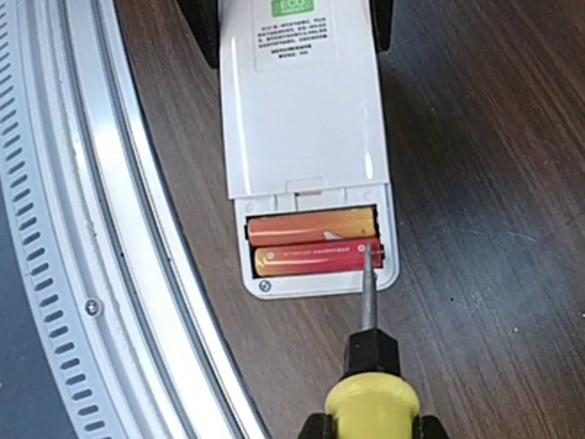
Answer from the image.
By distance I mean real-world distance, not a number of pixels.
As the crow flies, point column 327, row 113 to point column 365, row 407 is 10.1 centimetres.
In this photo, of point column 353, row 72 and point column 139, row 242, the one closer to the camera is point column 353, row 72.
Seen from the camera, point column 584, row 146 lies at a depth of 25.5 centimetres.
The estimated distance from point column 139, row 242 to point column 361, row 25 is 20.6 centimetres.
